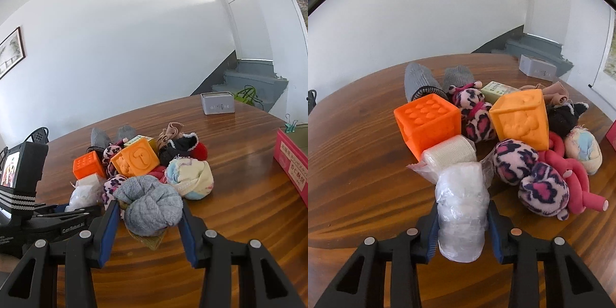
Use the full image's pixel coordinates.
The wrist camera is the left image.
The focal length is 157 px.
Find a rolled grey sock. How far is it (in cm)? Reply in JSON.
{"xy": [150, 207], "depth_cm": 9.3}
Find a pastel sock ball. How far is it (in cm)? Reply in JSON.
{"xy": [191, 178], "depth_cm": 19.6}
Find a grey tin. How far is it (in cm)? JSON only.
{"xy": [218, 103], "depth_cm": 43.1}
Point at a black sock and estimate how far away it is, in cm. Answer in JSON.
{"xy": [178, 146], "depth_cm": 23.2}
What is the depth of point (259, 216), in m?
0.152
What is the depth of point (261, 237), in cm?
12.9
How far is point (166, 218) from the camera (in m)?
0.089
